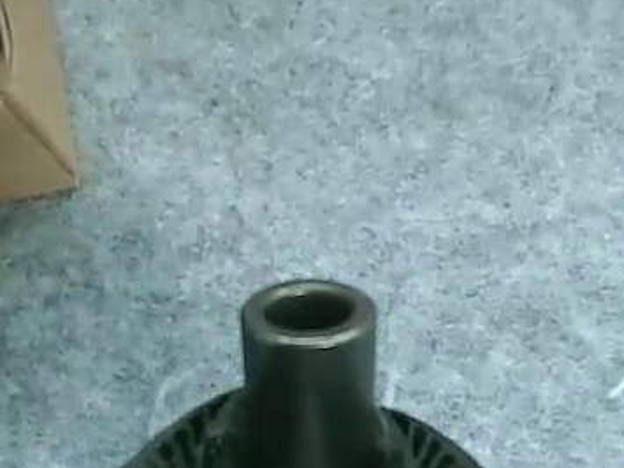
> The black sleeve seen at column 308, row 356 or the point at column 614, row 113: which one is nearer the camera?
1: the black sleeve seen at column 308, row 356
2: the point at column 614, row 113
1: the black sleeve seen at column 308, row 356
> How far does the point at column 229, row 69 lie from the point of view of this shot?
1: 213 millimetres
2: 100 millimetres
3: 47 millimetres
1: 213 millimetres
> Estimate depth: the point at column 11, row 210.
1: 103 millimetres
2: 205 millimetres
2: 205 millimetres
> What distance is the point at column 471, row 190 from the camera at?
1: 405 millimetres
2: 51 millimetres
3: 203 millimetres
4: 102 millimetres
3: 203 millimetres
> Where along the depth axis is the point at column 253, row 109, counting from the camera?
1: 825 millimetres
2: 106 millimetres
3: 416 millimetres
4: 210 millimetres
4: 210 millimetres
